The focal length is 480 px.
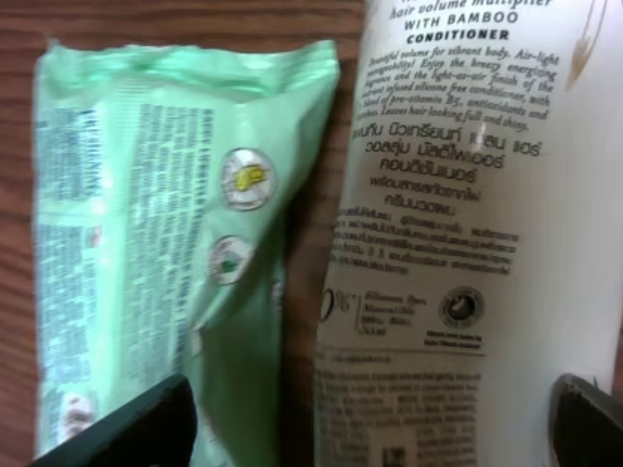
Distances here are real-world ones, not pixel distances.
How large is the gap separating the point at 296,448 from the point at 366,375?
0.205ft

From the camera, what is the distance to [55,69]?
125 mm

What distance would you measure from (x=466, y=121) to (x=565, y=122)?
18mm

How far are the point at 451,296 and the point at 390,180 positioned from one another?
0.90 inches

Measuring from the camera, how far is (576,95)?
7.8 cm

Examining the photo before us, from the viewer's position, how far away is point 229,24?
13.3 centimetres

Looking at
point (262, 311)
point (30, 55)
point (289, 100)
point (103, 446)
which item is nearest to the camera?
point (103, 446)

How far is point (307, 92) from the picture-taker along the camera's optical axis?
3.93 inches

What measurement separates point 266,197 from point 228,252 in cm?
1.4

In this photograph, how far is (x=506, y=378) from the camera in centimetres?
8.5

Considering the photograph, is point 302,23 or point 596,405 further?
point 302,23

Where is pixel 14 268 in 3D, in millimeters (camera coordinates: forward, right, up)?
(160, -91, -11)

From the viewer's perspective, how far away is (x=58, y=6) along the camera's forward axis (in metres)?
0.150

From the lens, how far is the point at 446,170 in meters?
0.080

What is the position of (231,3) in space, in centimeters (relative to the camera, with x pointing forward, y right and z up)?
(13.3, -2.1, 6.2)

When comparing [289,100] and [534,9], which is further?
[289,100]

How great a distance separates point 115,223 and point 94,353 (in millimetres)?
32

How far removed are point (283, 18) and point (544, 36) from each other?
7.4cm

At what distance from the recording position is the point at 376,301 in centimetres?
8.4

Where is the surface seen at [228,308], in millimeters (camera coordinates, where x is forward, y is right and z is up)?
(109, -18, -16)

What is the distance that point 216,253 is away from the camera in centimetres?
10.4

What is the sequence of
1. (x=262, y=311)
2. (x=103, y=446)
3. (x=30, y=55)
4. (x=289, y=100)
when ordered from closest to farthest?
(x=103, y=446) → (x=289, y=100) → (x=262, y=311) → (x=30, y=55)

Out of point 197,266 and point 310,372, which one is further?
point 310,372
